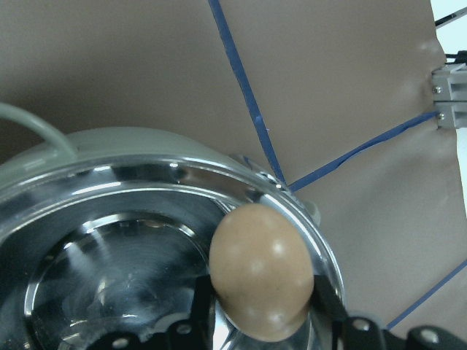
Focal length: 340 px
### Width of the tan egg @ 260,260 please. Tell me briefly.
I'd put it at 43mm.

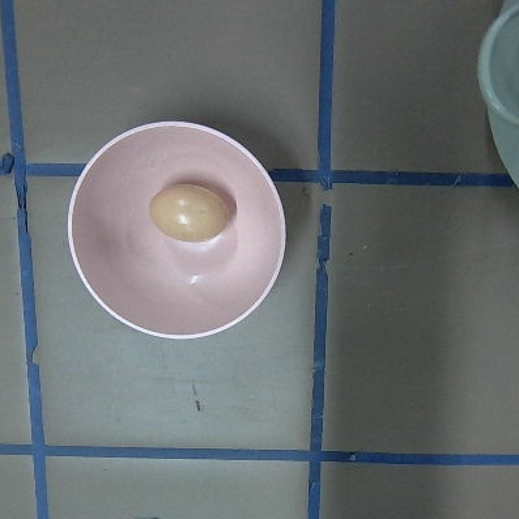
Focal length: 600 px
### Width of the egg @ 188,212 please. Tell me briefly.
I'd put it at 42mm.

